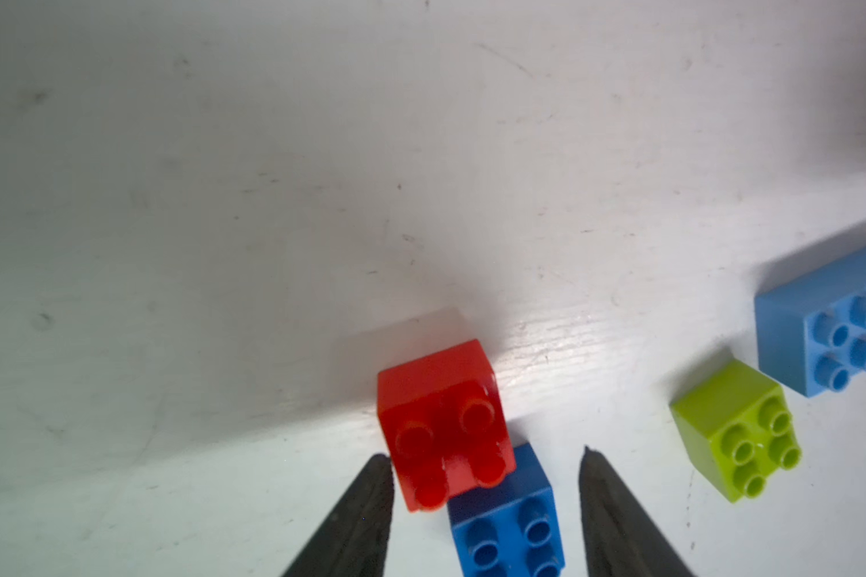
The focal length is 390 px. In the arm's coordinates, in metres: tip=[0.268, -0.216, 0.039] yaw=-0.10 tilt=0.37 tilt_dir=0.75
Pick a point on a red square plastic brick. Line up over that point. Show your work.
Red square plastic brick: pixel (445, 421)
Going straight down, the gripper lands at: (484, 454)
Error right in the picture ≈ -0.010 m
Error up in the picture ≈ 0.009 m
Picture right, in the arm's axes = (cos(yaw), sin(yaw)) = (cos(-0.10), sin(-0.10)) = (0.995, -0.100)
Picture up, in the arm's axes = (-sin(yaw), cos(yaw)) = (0.100, 0.995)
Move = error right · picture right + error up · picture up = -0.010 · (0.995, -0.100) + 0.009 · (0.100, 0.995) = (-0.009, 0.010) m
Goal = tip + move = (0.268, -0.216) + (-0.009, 0.010) = (0.259, -0.206) m
Length of the move = √((-0.009)² + 0.010²) = 0.013 m
Already lined up (within 0.02 m)? 0.013 < 0.02, so yes
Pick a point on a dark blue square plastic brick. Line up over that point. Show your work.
Dark blue square plastic brick: pixel (505, 525)
Going straight down, the gripper lands at: (484, 454)
Error right in the picture ≈ 0.007 m
Error up in the picture ≈ -0.025 m
Picture right, in the arm's axes = (cos(yaw), sin(yaw)) = (cos(-0.10), sin(-0.10)) = (0.995, -0.100)
Picture up, in the arm's axes = (-sin(yaw), cos(yaw)) = (0.100, 0.995)
Move = error right · picture right + error up · picture up = 0.007 · (0.995, -0.100) + (-0.025) · (0.100, 0.995) = (0.004, -0.026) m
Goal = tip + move = (0.268, -0.216) + (0.004, -0.026) = (0.272, -0.242) m
Length of the move = √(0.004² + (-0.026)²) = 0.026 m
Already lined up (within 0.02 m)? 0.026 ≥ 0.02, so no
